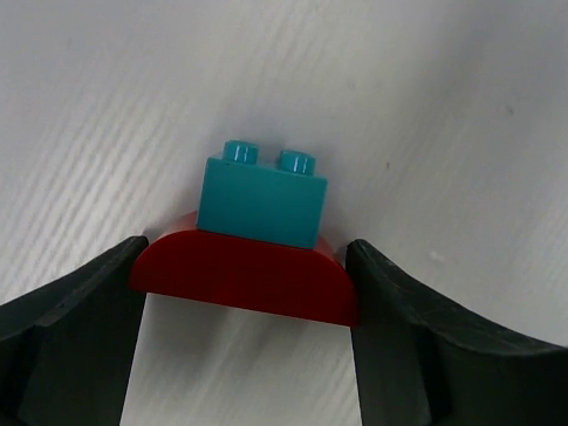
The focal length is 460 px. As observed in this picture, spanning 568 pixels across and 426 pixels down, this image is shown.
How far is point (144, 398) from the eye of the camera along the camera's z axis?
154mm

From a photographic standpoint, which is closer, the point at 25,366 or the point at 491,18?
the point at 25,366

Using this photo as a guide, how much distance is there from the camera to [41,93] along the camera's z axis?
13.7cm

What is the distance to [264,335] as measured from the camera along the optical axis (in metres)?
0.153

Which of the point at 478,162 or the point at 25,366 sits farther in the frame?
the point at 478,162

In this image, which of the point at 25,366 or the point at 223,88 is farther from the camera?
the point at 223,88

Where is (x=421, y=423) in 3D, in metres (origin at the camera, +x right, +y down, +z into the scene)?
(0.023, 0.035, 0.078)

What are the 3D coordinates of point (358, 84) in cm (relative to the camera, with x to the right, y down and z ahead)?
(2.3, -4.0, 14.3)

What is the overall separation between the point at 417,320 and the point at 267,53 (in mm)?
93

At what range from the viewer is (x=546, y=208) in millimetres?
153

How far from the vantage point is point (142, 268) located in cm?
11.6

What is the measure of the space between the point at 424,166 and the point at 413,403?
0.085 meters

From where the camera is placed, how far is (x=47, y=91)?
13.7 cm

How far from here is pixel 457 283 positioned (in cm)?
15.5

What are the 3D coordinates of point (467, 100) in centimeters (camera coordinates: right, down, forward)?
(5.8, -3.6, 14.6)

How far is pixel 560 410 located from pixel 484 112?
11.7cm

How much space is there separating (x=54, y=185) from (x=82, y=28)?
0.050 metres

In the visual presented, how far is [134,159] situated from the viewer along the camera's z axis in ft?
0.466

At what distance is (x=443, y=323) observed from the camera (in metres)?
0.083

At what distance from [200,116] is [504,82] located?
96 mm

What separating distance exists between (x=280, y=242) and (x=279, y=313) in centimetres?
1.8
